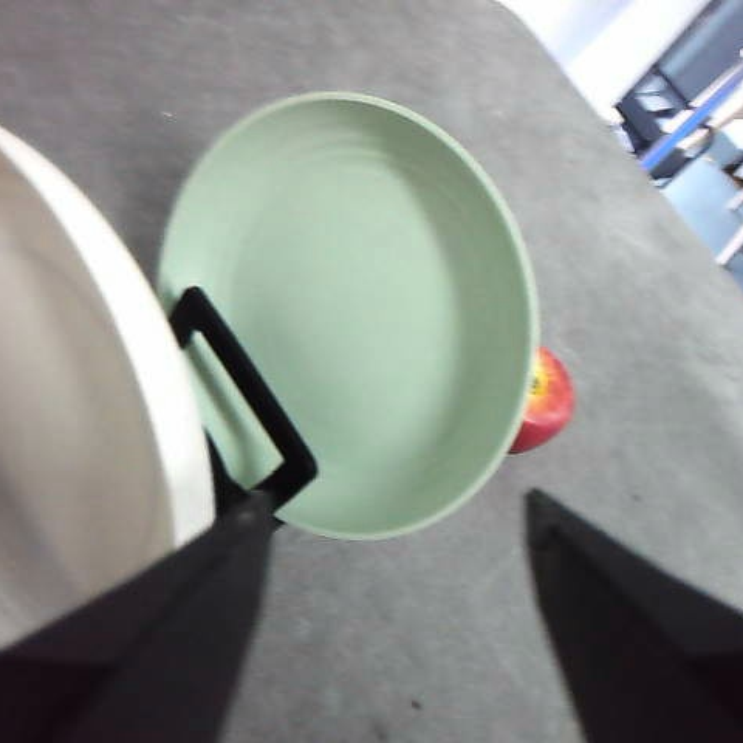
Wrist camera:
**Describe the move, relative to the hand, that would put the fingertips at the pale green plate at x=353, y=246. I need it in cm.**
2.2 centimeters to the left, then 1.1 centimeters up, then 22.3 centimeters forward.

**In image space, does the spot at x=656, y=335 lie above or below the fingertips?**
Above.

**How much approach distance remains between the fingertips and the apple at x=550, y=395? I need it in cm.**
29.8 centimeters.

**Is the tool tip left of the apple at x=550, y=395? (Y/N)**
Y.

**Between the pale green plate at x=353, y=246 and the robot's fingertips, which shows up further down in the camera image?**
The robot's fingertips.

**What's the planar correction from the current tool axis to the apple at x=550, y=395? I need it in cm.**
9.3 centimeters to the right, then 9.5 centimeters down.

